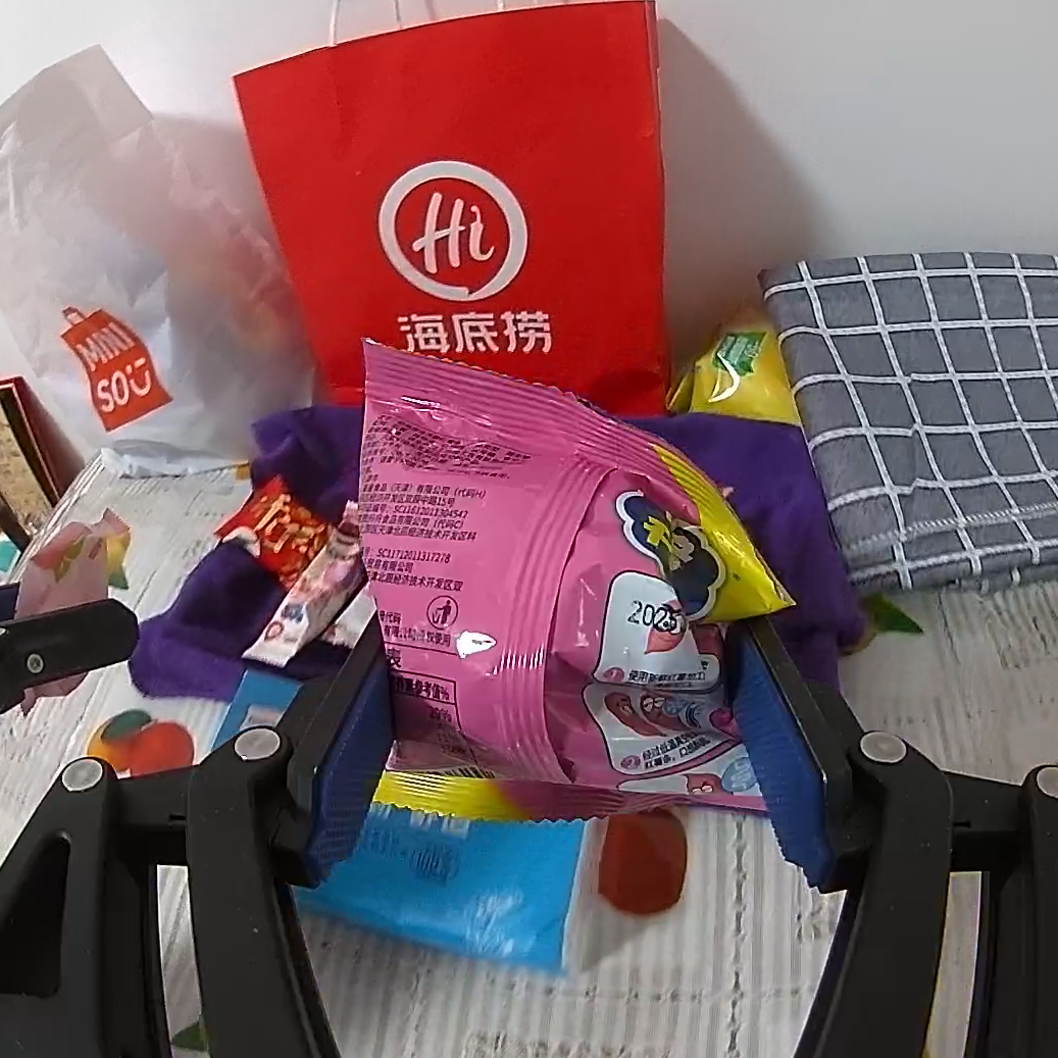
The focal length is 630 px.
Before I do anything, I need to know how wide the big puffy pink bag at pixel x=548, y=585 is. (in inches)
2.6 inches

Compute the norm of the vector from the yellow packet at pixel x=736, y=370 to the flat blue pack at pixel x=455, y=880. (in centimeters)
32.3 centimeters

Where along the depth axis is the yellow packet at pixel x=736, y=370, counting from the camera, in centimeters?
38.5 centimeters

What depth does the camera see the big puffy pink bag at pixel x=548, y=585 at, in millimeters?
96 millimeters

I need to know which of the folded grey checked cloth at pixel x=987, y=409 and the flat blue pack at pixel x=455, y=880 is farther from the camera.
the folded grey checked cloth

